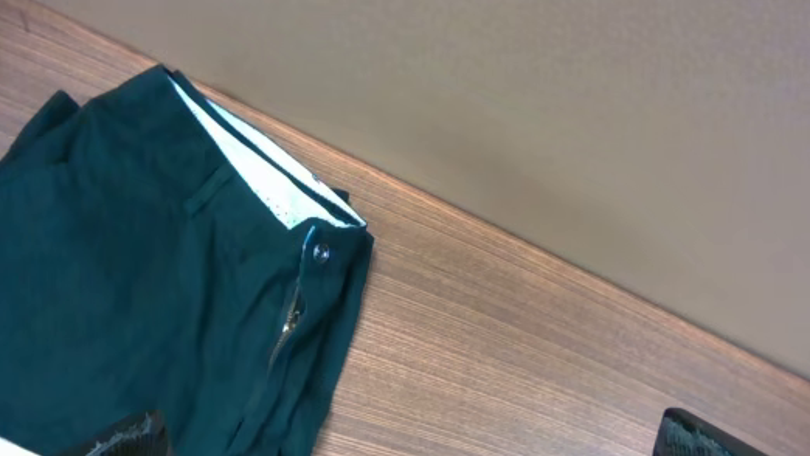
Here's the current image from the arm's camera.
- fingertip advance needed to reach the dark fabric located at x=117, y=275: 22.8 cm.
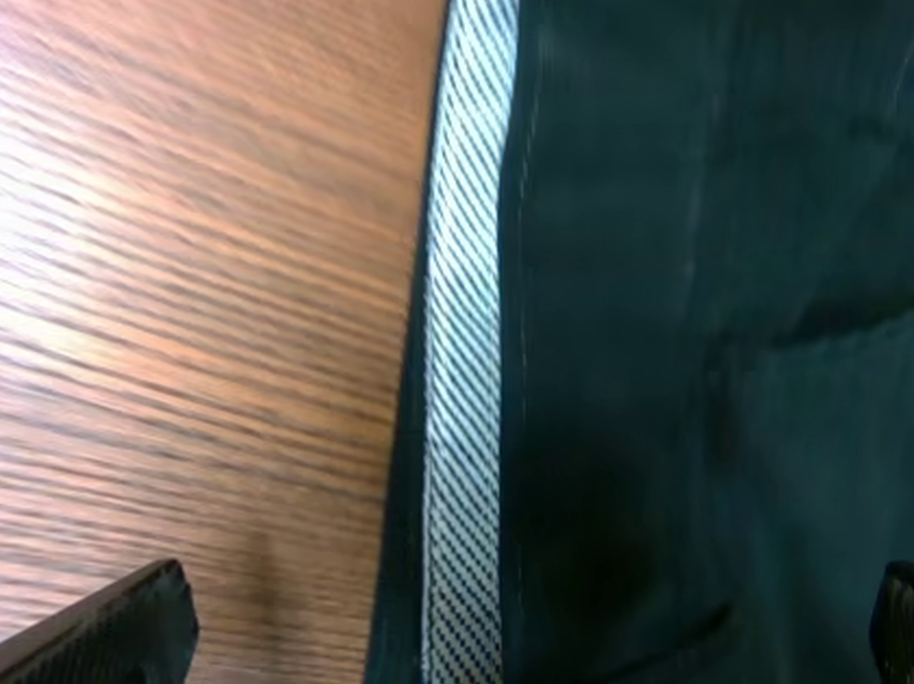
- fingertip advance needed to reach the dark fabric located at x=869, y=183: 11.6 cm.
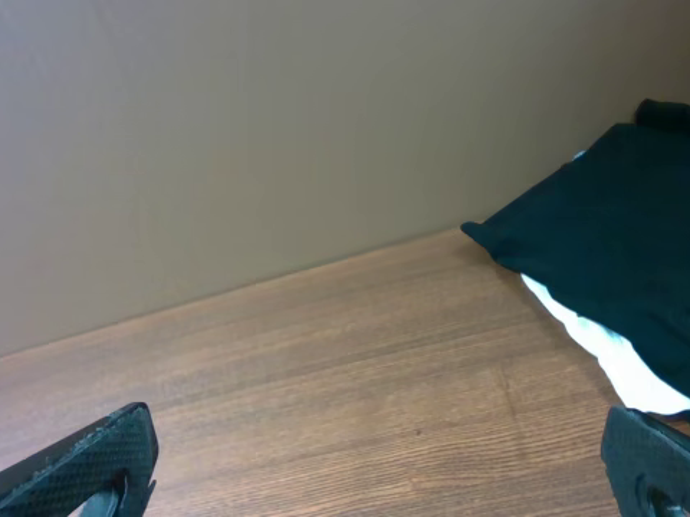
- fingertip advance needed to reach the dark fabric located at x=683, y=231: 29.1 cm.
